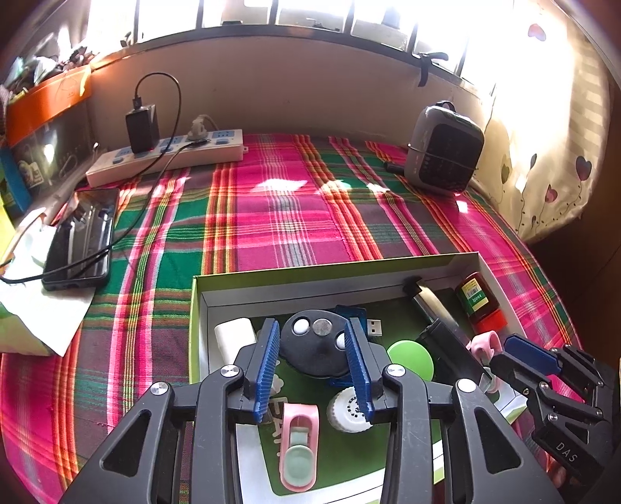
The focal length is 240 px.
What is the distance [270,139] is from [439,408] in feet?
1.377

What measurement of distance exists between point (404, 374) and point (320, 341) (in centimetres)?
5.0

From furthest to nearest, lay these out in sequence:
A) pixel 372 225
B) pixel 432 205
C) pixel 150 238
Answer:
1. pixel 432 205
2. pixel 372 225
3. pixel 150 238

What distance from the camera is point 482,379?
0.382 ft

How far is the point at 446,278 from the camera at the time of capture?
20.0 cm

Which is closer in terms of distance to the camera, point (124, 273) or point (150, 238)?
point (124, 273)

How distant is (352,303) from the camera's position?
0.175 meters

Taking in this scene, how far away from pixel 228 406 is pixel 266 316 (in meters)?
0.096

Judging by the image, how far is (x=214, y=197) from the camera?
0.772 ft

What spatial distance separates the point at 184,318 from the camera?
0.486 feet

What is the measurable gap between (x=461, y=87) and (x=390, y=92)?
20.1 centimetres

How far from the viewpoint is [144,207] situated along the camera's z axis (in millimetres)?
217

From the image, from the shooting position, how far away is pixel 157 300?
5.89 inches

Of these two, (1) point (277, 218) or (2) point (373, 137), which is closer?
(1) point (277, 218)

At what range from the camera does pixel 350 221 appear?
244 millimetres

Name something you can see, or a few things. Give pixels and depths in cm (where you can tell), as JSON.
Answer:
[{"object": "power strip", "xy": [167, 155], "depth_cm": 25.9}, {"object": "plaid cloth", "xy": [280, 217], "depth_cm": 23.1}, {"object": "open box", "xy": [333, 271], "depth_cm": 15.7}, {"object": "round black disc", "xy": [316, 345], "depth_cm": 11.4}, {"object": "pink case", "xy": [299, 445], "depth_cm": 9.1}, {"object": "orange bin", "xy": [47, 100]}]

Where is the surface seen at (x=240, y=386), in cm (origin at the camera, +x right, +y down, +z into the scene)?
(-2.4, 4.3, 7.3)

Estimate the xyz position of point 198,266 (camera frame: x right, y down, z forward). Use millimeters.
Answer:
(-90, 2, 178)
